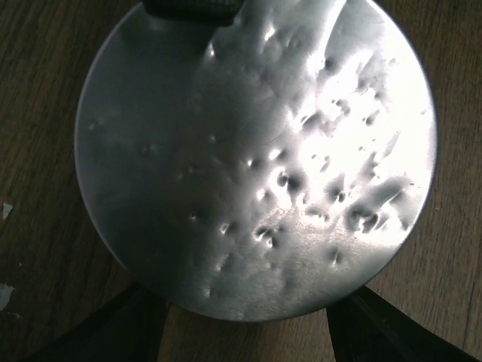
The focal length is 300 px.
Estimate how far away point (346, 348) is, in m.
0.085
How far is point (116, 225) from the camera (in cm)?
7.0
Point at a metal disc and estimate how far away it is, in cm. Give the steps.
Location: (254, 154)
Edge pixels: (76, 160), (434, 160)
Size in the image = 434 - 76 = 358 px
Actual size ≈ 8.5 cm
Depth = focal length · actual size / size in the image = 300 · 8.5 / 358 = 7.1 cm
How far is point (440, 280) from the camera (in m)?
0.139
